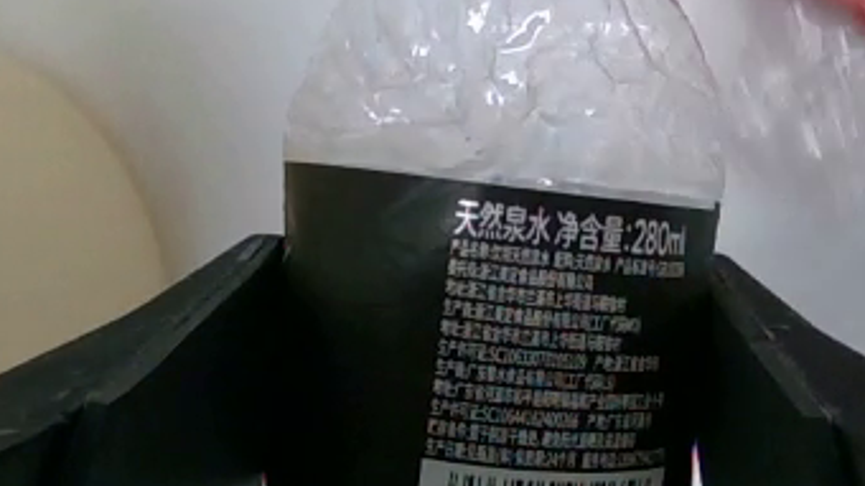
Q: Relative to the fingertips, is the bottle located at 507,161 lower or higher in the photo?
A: Higher
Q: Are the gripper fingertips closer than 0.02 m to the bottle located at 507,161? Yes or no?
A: No
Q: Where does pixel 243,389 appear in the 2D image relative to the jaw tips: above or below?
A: Below
